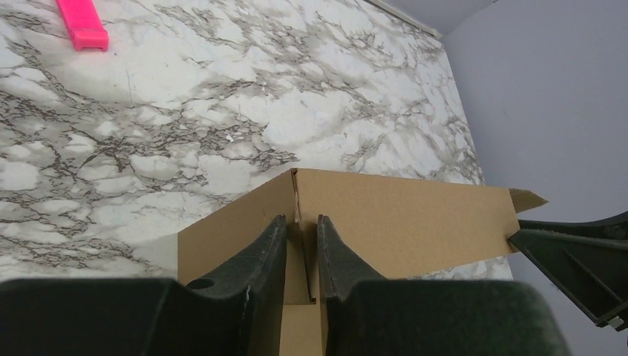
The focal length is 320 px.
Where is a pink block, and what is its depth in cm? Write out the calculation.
Position in the image: (86, 30)
Edge pixels: (67, 30), (99, 18)
Size in the image = sqrt((99 - 67)**2 + (30 - 18)**2) = 34 px
True size ~ 2.7 cm
Distance = focal length * true size / size in the image = 320 * 2.7 / 34 = 25.4 cm
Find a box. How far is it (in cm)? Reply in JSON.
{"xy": [421, 226], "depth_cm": 19.9}
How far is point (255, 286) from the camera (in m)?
0.07
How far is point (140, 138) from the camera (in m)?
0.28
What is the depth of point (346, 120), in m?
0.48
